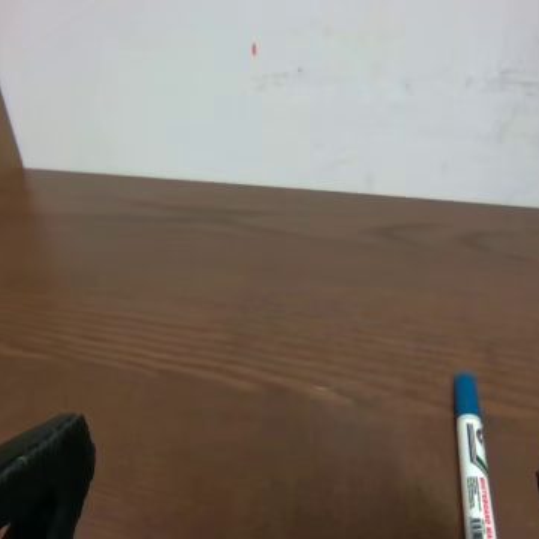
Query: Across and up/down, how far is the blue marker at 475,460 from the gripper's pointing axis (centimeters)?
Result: To line the gripper up with the blue marker at 475,460 in its own frame, it should move 9.0 cm to the right and 14.0 cm down.
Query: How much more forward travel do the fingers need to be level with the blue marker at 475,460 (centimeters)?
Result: Along where the gripper points, the separation between its tips and the blue marker at 475,460 is 12.4 cm.
